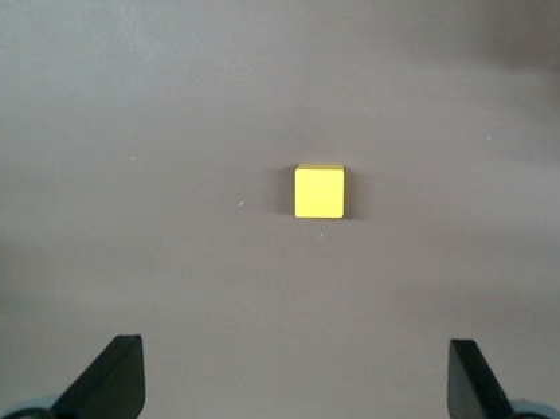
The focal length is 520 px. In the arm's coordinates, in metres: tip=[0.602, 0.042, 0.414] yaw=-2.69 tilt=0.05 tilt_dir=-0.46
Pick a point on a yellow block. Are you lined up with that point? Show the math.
Yellow block: at (318, 181)
Going straight down, the gripper lands at: (331, 193)
Offset right in the image ≈ -0.013 m
Offset up in the image ≈ 0.012 m
Image right, in the arm's axes = (cos(yaw), sin(yaw)) = (cos(-2.69), sin(-2.69)) = (-0.900, -0.436)
Image up, in the arm's axes = (-sin(yaw), cos(yaw)) = (0.436, -0.900)
Move = offset right × image right + offset up × image up = -0.013 × (-0.900, -0.436) + 0.012 × (0.436, -0.900) = (0.017, -0.005) m
Target = tip + move = (0.602, 0.042) + (0.017, -0.005) = (0.619, 0.037) m
Distance to move = √(0.017² + (-0.005)²) = 0.018 m
Lined up (within 0.02 m)? 0.018 < 0.02, so yes
